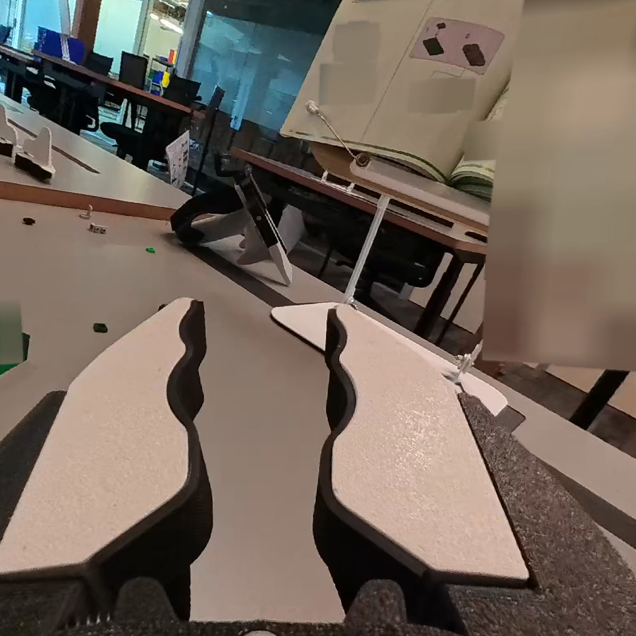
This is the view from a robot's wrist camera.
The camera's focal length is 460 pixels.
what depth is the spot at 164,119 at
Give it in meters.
3.346
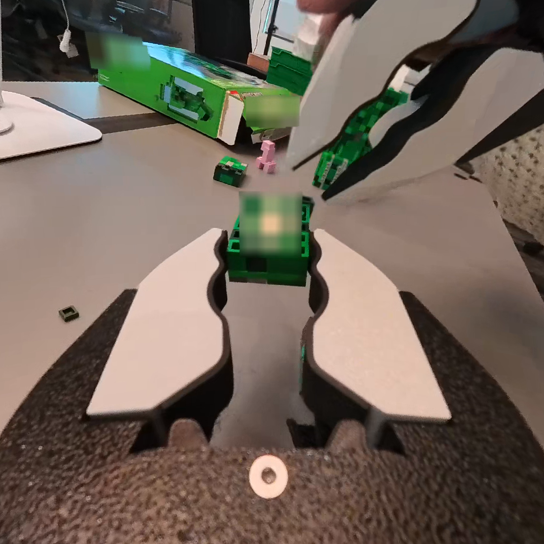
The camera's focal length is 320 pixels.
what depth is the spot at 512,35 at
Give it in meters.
0.119
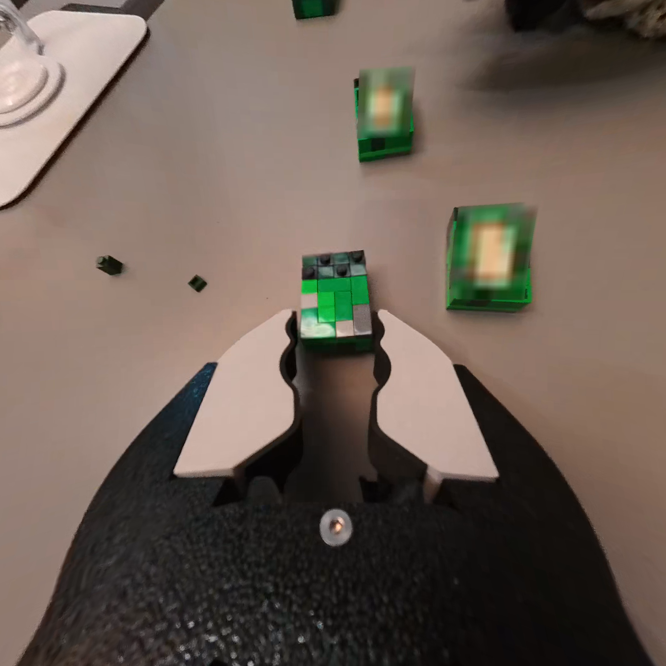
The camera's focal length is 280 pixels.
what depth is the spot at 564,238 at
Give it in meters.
0.144
